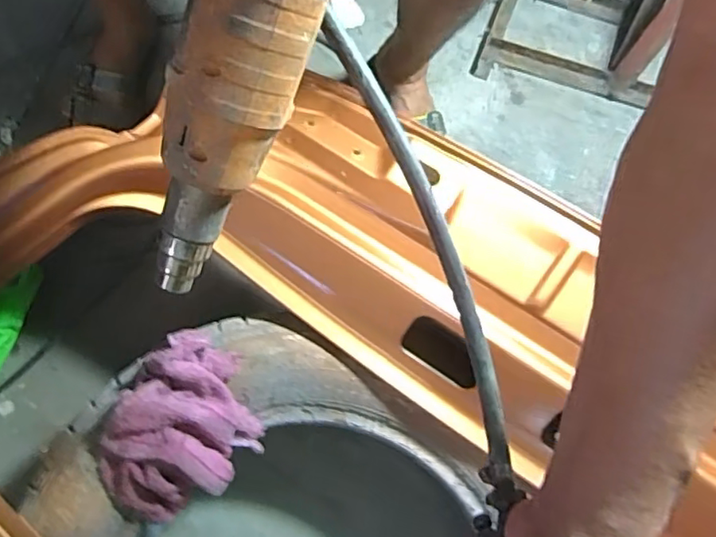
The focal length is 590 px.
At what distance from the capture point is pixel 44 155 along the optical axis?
543 mm

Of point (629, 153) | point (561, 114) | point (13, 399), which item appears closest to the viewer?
point (629, 153)

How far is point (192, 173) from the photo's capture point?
32.2 cm

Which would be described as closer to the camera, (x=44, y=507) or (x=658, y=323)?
(x=658, y=323)

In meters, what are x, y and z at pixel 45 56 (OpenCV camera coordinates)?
(-0.458, -0.311, 0.819)

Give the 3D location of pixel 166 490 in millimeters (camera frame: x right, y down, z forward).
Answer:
(-184, 213, 535)

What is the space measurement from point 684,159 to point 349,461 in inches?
23.34

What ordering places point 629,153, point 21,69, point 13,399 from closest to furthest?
point 629,153
point 13,399
point 21,69

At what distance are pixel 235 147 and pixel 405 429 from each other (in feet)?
1.284

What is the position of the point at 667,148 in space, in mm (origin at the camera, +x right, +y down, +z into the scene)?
(129, -50, 278)

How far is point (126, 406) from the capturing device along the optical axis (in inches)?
20.34

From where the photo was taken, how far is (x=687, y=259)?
274 millimetres

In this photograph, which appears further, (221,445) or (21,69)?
(21,69)

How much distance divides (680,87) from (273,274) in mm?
395

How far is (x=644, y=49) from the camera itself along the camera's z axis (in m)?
0.961

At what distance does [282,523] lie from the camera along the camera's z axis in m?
0.728

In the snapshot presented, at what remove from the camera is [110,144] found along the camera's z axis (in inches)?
22.46

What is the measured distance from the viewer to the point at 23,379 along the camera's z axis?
0.733 m

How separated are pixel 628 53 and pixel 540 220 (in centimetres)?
51.9

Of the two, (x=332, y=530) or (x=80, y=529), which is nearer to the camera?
(x=80, y=529)

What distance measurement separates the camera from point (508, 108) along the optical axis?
0.995 meters

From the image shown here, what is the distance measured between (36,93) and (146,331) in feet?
1.264

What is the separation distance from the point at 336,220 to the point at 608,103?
2.025 feet
